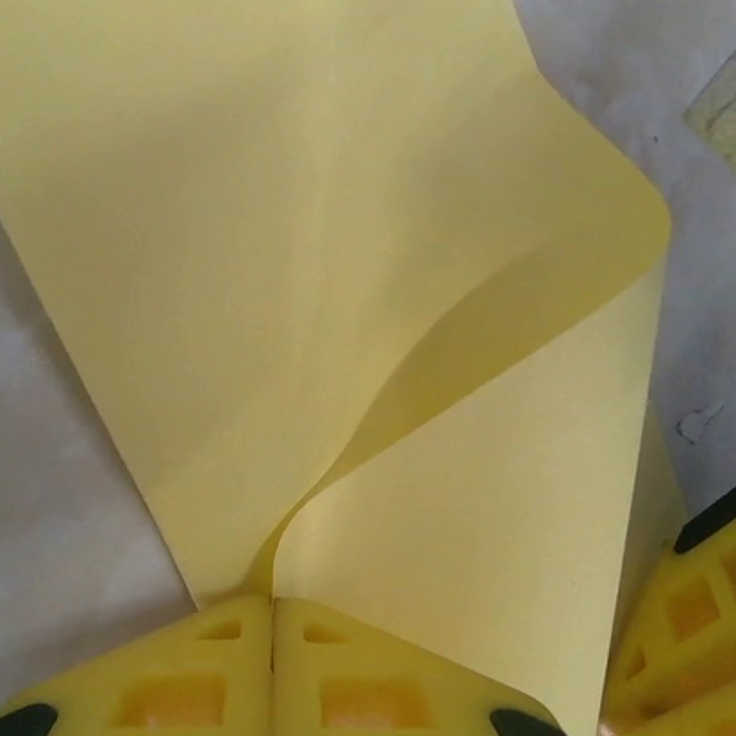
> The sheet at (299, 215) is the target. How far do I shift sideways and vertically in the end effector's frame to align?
Right: 0.4 cm and up: 4.9 cm.
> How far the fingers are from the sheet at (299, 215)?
5.8 cm.
